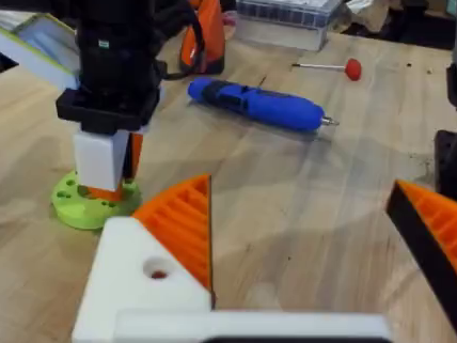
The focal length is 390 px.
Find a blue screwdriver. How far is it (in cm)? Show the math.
Pixel: (288, 111)
Opposite edges: (189, 86), (338, 123)
Apparent size = √((338 - 189)² + (123 - 86)²) = 154 px
Actual size ≈ 22.5 cm
Depth = focal length · actual size / apparent size = 390 · 22.5 / 154 = 57.0 cm
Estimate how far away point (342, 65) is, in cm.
75.1
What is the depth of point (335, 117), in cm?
59.2
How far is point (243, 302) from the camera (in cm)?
32.9
